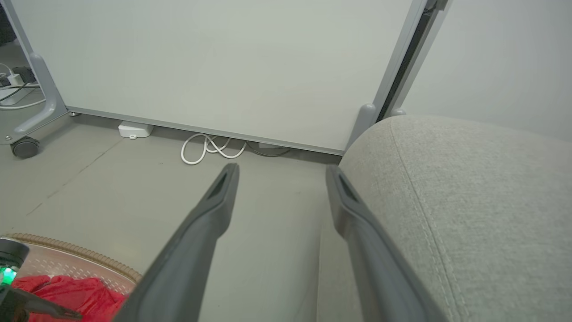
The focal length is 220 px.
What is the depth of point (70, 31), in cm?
53.2
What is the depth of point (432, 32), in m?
0.454
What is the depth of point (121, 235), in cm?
46.9
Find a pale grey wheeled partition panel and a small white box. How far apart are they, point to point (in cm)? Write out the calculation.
Pale grey wheeled partition panel: pixel (214, 63), depth ~ 55.1 cm
Small white box: pixel (134, 130), depth ~ 71.5 cm
Offset in the image plane ~ 35.2 cm
Depth offset = 71.5 - 55.1 = 16.4 cm
Distance = sqrt(offset in the image plane**2 + depth offset**2) = sqrt(35.2**2 + 16.4**2) = 38.8 cm
